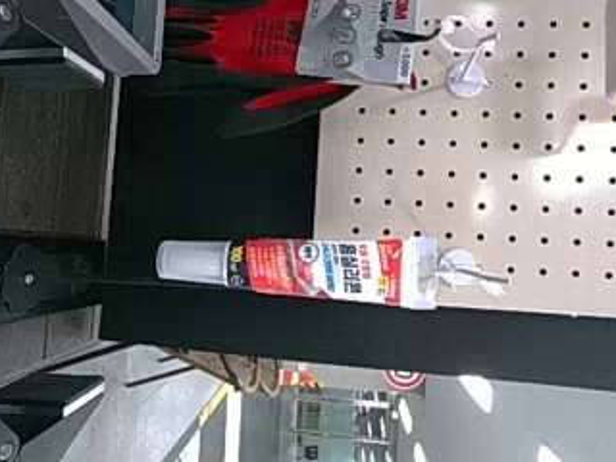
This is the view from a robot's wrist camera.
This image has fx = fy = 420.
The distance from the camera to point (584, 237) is 0.39m.
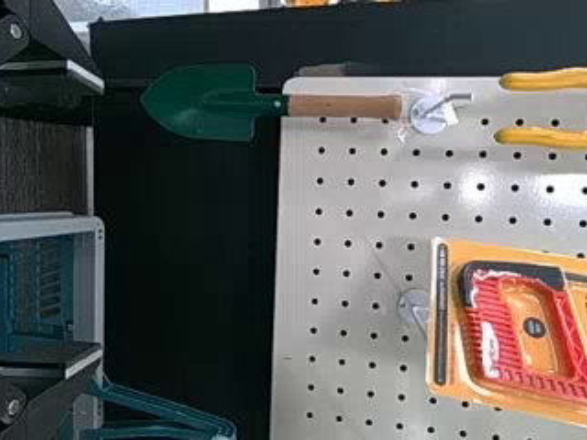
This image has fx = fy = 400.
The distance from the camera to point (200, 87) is 0.33m.
